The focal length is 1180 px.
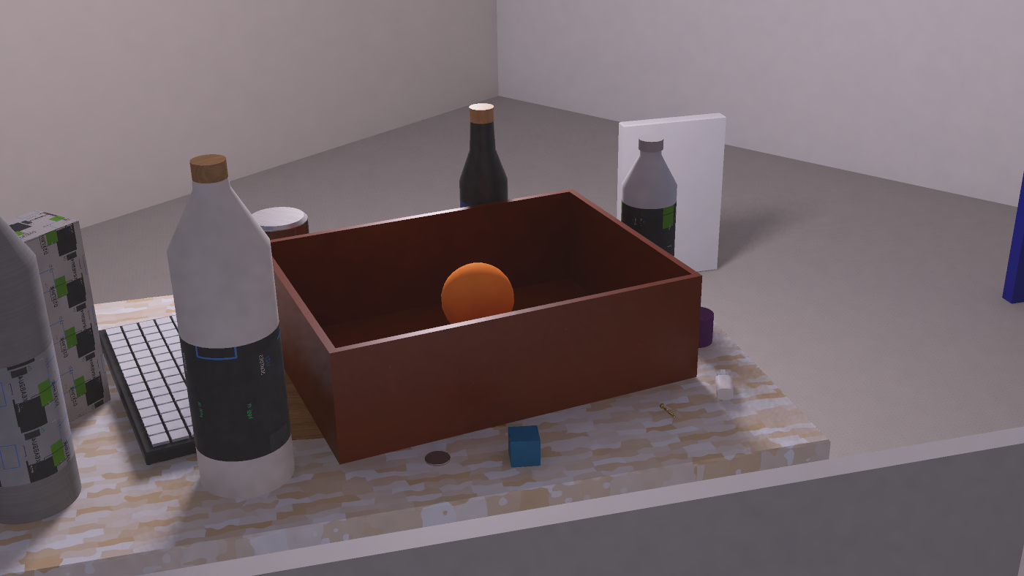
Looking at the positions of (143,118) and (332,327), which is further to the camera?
(143,118)

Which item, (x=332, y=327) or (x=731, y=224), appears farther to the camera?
(x=731, y=224)

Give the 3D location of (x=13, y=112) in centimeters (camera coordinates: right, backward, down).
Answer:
(-164.7, -389.3, -58.1)

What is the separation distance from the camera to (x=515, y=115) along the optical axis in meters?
5.413

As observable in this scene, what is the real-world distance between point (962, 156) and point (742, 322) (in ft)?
4.756

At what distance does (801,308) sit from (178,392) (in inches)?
101.33

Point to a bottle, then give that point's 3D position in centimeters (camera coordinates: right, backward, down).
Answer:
(230, 339), at (-24.3, -101.4, 4.4)

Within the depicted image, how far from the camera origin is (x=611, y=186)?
4516 mm

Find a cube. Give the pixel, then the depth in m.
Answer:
(524, 446), 1.111 m

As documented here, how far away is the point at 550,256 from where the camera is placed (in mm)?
1490

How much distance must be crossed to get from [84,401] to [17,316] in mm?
256

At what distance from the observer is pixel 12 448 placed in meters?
1.019

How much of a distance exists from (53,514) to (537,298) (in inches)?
24.63

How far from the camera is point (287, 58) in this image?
15.414 feet

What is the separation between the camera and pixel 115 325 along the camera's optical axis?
1415mm

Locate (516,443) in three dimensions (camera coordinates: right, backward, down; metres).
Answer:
(0.004, -1.109, 0.146)

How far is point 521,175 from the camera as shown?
4650 millimetres

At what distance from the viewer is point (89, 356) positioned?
1.213 m

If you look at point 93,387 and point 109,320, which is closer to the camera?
point 93,387
